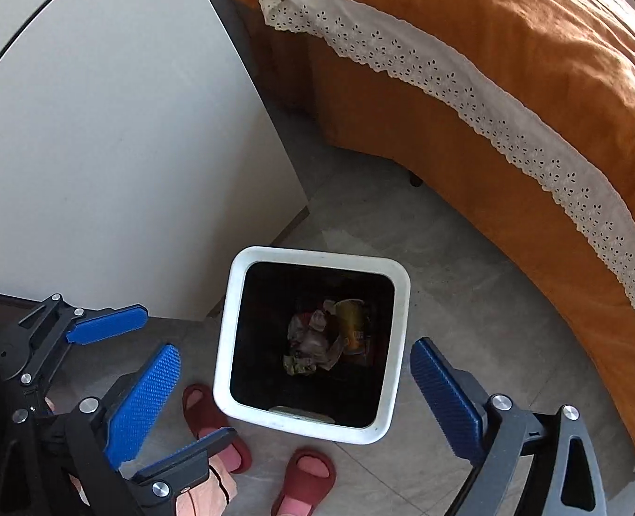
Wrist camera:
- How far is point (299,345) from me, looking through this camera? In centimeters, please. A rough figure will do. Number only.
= 54
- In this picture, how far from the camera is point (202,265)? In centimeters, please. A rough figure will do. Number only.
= 42
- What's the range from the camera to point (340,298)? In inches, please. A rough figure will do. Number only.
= 21
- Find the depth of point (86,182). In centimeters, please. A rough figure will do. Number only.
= 18
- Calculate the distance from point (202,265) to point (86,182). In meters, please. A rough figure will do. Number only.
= 0.25
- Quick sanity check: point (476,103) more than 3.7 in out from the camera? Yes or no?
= Yes
